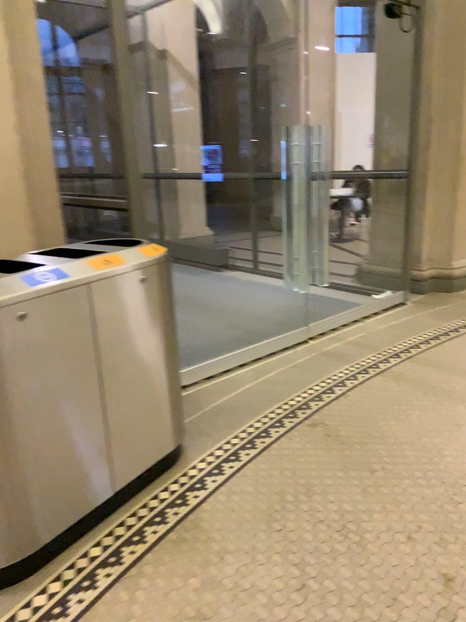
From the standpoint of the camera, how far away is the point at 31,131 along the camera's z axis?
238 centimetres

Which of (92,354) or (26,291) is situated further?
(92,354)

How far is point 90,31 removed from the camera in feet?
8.08

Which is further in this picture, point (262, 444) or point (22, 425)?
point (262, 444)

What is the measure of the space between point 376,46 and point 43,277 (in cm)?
428

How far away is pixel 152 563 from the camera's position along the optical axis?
1.78 m

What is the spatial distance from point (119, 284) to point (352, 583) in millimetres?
1310

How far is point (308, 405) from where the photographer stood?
2.86 meters

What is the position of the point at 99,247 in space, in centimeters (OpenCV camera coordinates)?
(-54, -23, 209)

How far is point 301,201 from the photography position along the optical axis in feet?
12.2

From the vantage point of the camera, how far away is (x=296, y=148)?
144 inches

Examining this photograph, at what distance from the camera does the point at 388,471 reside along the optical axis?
7.32 feet

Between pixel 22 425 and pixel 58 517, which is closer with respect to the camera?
pixel 22 425

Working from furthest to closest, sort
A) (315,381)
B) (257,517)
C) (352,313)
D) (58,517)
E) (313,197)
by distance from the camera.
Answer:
(352,313) > (313,197) > (315,381) > (257,517) > (58,517)

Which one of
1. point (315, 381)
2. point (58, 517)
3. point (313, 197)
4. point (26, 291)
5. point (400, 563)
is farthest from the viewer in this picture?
point (313, 197)

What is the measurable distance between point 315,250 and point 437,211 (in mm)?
1676

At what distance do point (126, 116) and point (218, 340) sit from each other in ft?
5.99

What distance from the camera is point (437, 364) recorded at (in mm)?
3283

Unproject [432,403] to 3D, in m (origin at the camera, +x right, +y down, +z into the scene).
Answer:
(1.09, 0.54, 2.80)

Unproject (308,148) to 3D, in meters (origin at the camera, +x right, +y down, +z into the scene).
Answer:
(0.54, -1.11, 3.67)

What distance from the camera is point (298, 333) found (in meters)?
3.84

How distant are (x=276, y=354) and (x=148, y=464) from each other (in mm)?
1541

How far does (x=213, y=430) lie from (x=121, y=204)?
125 centimetres
